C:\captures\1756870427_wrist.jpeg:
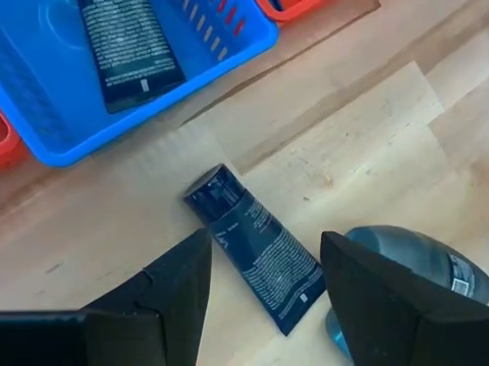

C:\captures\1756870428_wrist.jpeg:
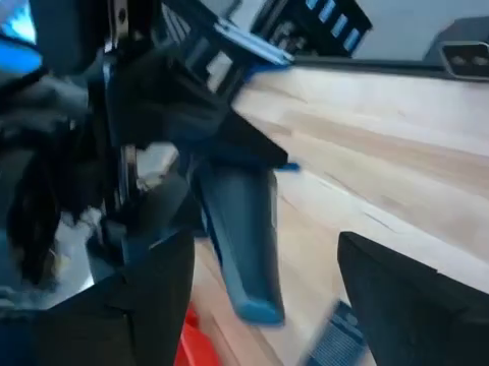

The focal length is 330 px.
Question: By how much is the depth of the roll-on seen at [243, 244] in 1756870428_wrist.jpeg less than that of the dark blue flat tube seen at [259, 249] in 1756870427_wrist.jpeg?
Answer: 4 cm

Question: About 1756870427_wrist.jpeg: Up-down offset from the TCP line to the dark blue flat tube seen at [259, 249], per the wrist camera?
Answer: 4 cm down

